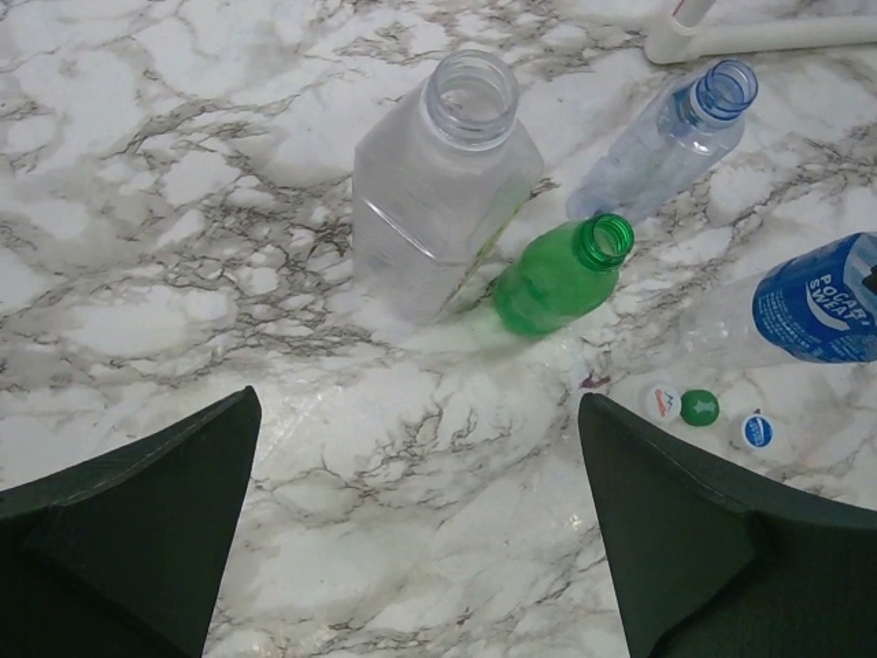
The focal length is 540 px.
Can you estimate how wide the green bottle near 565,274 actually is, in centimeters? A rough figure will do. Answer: ~5 cm
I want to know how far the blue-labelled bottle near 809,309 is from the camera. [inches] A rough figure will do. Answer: ~11 in
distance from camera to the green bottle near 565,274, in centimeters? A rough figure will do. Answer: ~31 cm
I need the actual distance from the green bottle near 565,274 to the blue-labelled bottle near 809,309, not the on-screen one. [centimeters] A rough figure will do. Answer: ~13 cm
